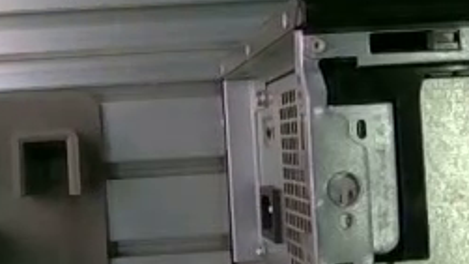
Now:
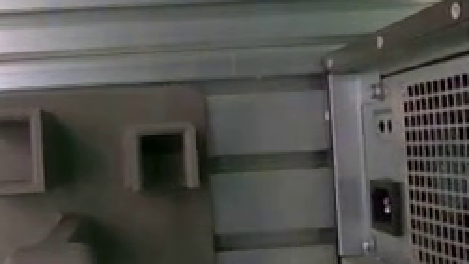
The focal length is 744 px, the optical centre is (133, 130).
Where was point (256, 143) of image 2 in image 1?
[153, 149]
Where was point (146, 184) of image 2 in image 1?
[30, 191]
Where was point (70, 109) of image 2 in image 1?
out of view
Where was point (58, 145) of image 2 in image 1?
out of view
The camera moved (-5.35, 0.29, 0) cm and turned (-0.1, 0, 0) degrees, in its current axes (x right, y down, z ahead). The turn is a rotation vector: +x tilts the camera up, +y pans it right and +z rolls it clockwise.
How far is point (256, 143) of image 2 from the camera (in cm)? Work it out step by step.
In image 1: (153, 149)
Lens distortion: small
With the camera's turn undone = (153, 149) rotated by (0.1, 0, 0) degrees = (153, 148)
Shift in x = 153 - 256 = -103 px
Pixels from centre = 153 - 133 = 20 px
Depth = (focal length × move right - pixels from centre × move ahead) / shift = (744 × (-5.35) - 20 × 0) / (-103) = (-3980.4 - 0) / (-103) = -3980.4 / (-103) = 38.6 cm
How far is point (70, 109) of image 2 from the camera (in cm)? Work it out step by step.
In image 1: out of view, so can't triangulate
Estimated depth ≈ 37.7 cm
